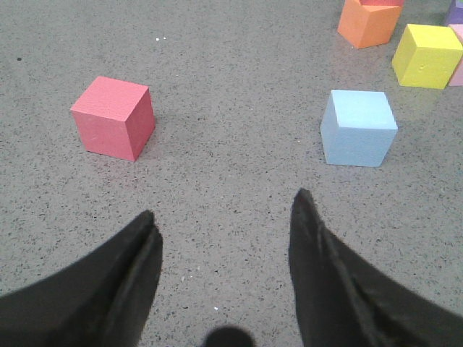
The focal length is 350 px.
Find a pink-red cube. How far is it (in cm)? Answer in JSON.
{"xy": [113, 115], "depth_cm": 35.5}
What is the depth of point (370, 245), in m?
0.332
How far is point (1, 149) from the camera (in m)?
0.403
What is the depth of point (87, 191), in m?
0.367
